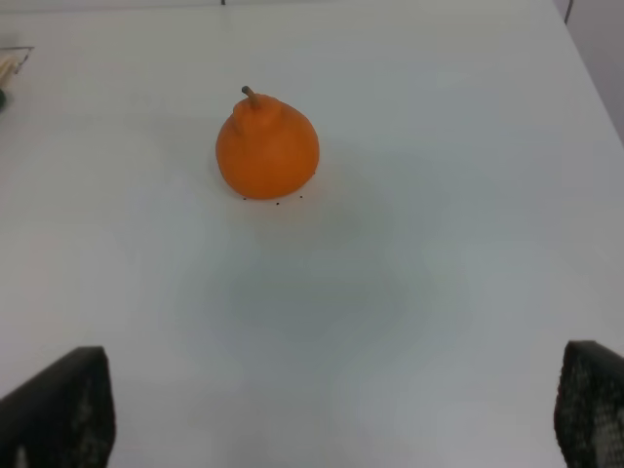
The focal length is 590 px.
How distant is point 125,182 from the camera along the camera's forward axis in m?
0.516

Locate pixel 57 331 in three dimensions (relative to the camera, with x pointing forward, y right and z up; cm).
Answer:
(41.9, -18.0, -6.8)

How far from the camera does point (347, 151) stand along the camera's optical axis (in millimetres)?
536

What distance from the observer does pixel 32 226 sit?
48.5 cm

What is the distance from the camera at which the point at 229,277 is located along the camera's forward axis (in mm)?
445

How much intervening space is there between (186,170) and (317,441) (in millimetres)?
271

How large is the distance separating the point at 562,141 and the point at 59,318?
0.440 metres

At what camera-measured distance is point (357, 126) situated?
0.560 metres

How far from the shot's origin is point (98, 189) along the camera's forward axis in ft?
1.677

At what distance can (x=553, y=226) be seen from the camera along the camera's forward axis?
0.468m

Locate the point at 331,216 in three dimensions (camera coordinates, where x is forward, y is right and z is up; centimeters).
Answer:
(48.3, 1.4, 1.5)

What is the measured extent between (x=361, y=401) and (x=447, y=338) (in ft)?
0.246

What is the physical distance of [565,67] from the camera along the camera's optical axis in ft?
2.004

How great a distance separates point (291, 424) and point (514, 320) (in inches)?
6.66

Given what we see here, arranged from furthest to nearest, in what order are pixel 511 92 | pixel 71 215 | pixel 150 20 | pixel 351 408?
1. pixel 150 20
2. pixel 511 92
3. pixel 71 215
4. pixel 351 408

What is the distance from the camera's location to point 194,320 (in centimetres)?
42.2

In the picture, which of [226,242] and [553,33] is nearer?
[226,242]

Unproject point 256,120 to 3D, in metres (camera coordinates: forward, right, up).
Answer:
(0.428, -0.041, 0.083)

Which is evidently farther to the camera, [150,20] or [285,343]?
[150,20]

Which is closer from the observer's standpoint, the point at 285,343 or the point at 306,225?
the point at 285,343

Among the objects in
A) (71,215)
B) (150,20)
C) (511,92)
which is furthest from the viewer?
(150,20)

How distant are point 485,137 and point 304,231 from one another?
196mm

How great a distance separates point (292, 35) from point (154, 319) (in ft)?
1.258
